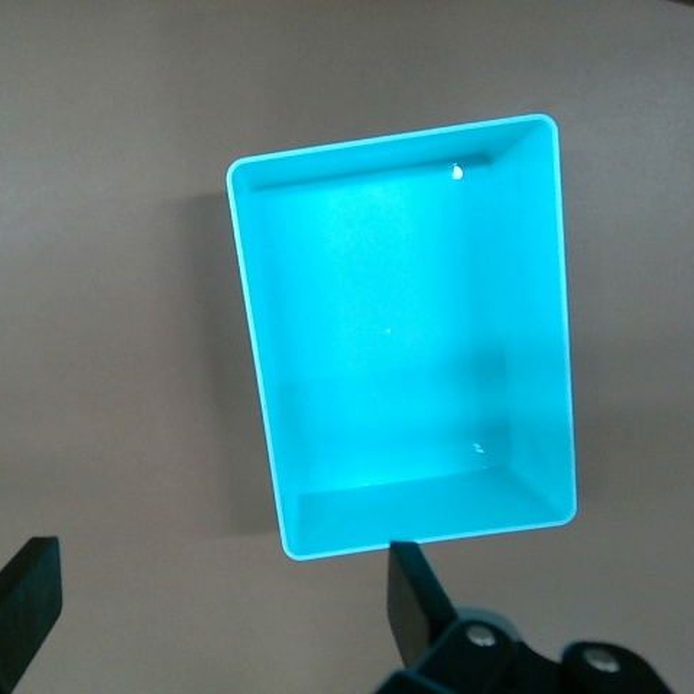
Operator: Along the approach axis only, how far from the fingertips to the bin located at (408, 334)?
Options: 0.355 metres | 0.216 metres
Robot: 0.355 metres
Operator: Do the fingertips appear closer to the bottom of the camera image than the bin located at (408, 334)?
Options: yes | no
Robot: yes
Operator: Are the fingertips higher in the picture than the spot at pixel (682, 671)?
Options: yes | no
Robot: yes
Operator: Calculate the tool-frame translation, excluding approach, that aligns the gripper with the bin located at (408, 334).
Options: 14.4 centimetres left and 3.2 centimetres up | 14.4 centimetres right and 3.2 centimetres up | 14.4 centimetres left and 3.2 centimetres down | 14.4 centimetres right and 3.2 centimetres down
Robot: 14.4 centimetres right and 3.2 centimetres up
